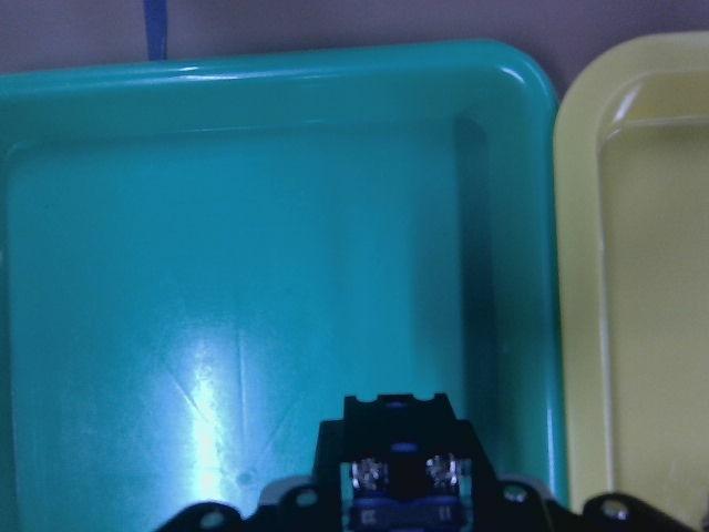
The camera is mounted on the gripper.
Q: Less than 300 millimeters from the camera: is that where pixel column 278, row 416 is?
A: Yes.
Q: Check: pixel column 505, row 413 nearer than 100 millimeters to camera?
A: No.
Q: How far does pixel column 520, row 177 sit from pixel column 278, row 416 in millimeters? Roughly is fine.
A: About 135 millimeters, straight-line.
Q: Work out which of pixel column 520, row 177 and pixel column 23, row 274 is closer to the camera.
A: Pixel column 520, row 177 is nearer.
